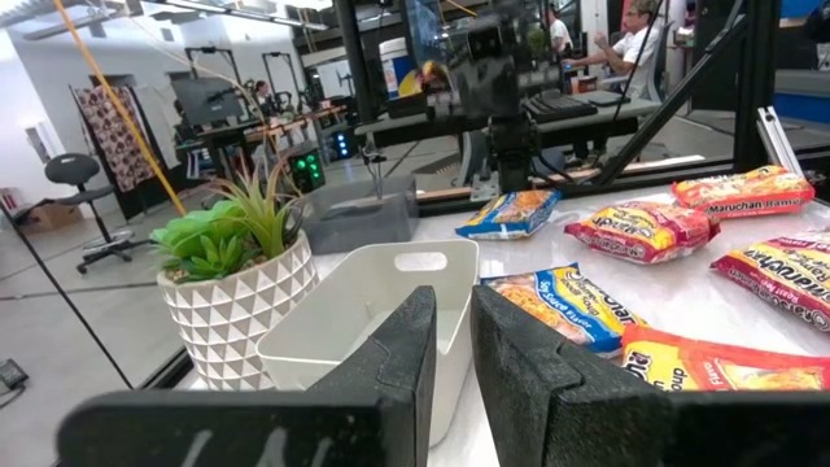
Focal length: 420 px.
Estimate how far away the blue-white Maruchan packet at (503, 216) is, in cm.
62.5
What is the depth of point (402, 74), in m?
1.242
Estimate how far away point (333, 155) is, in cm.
523.8
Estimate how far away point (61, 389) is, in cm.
209.0
